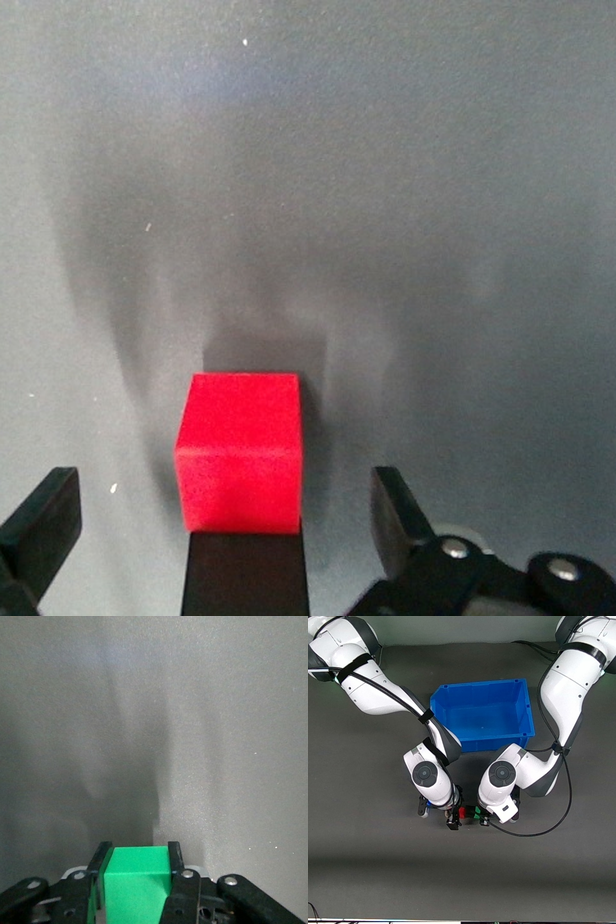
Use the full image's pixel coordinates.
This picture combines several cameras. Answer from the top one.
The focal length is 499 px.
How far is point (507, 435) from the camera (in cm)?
17.2
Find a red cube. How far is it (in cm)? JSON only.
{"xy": [239, 449], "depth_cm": 13.3}
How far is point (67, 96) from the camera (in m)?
0.15
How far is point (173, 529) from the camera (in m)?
0.20
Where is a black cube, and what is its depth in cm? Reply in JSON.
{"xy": [245, 576], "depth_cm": 13.4}
